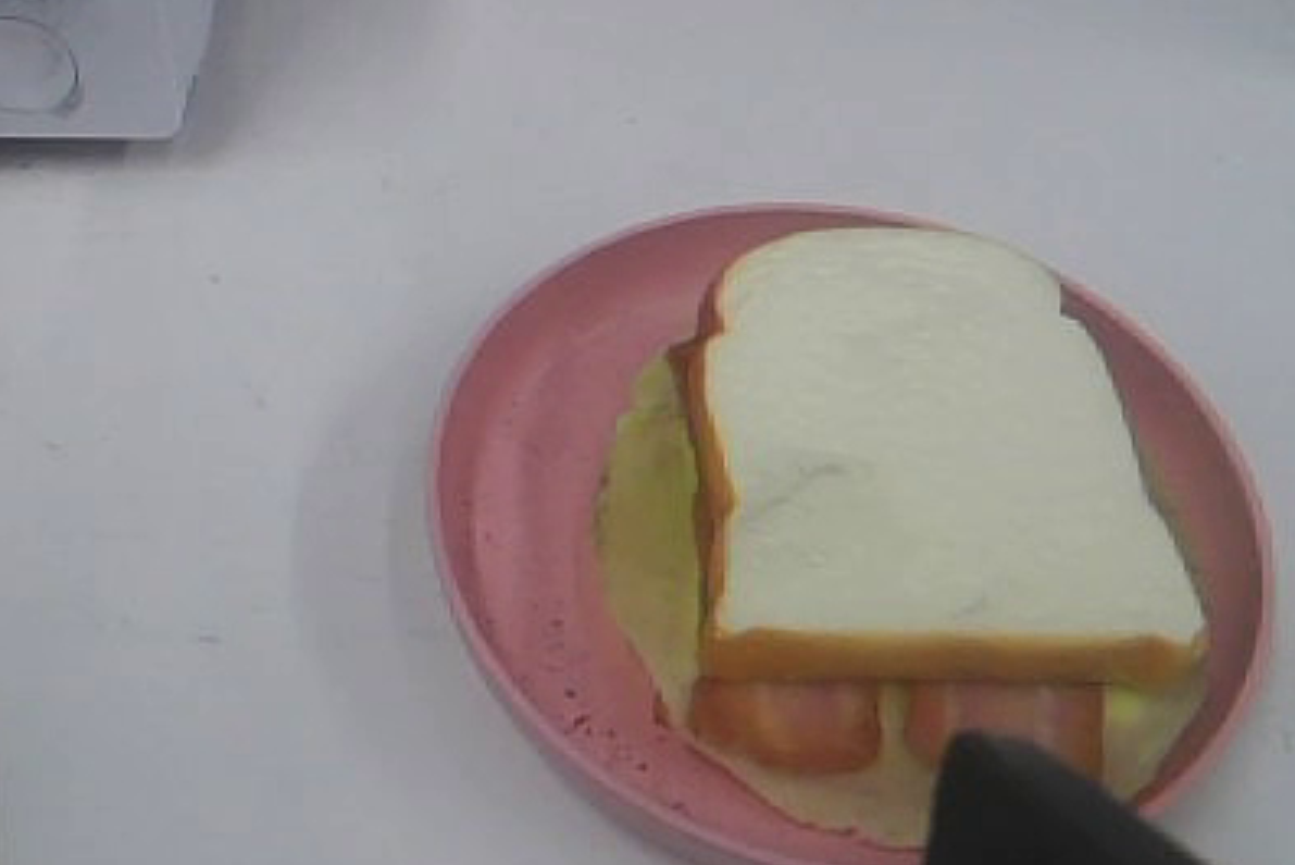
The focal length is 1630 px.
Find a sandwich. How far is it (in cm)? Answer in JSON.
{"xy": [885, 533], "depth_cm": 37.7}
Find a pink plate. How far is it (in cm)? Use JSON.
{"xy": [536, 396], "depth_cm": 46.1}
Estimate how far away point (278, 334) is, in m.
0.492
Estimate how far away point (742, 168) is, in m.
0.540
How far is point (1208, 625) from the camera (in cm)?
36.5
